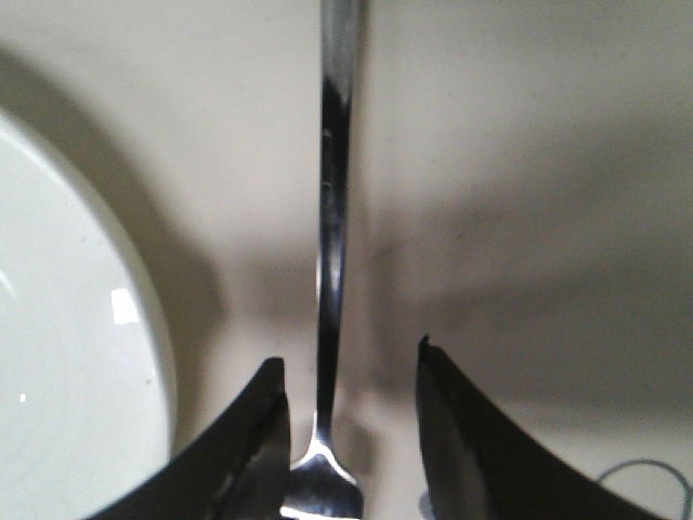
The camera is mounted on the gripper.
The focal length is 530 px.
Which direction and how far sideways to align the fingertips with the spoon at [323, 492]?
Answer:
left: 0.8 centimetres
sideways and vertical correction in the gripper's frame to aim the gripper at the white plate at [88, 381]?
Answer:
left: 7.7 centimetres; down: 2.1 centimetres
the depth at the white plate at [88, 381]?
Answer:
15.6 centimetres
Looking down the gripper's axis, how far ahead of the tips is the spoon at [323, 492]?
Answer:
0.9 centimetres
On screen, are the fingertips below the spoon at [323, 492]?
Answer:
no
